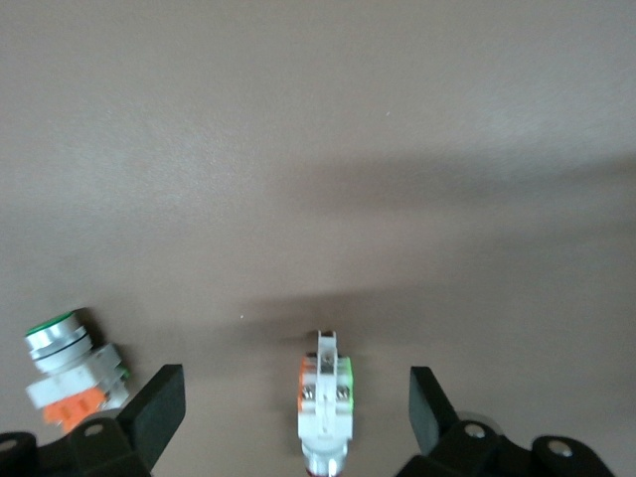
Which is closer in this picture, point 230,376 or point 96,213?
point 96,213

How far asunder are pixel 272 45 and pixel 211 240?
116 millimetres

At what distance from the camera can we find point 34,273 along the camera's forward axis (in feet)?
0.756

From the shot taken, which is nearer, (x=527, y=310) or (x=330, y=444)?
(x=330, y=444)

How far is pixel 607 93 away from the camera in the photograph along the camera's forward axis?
21.9cm

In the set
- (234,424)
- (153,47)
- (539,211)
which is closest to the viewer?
(153,47)

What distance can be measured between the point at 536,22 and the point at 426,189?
108mm

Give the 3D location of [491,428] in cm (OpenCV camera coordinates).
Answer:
(4.7, 5.2, 10.6)

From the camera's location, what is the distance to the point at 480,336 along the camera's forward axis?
0.244 meters

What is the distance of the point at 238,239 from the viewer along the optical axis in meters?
0.229

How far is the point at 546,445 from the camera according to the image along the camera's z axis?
0.097 metres

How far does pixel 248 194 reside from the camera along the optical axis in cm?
22.5

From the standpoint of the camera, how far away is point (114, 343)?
239 mm

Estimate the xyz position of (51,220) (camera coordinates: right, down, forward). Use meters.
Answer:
(-0.159, -0.013, 0.225)

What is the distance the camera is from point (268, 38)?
21.0 centimetres

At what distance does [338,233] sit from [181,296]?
0.103m

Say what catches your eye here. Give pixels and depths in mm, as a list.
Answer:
- red button (325, 403): 210 mm

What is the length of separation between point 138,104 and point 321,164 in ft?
0.354
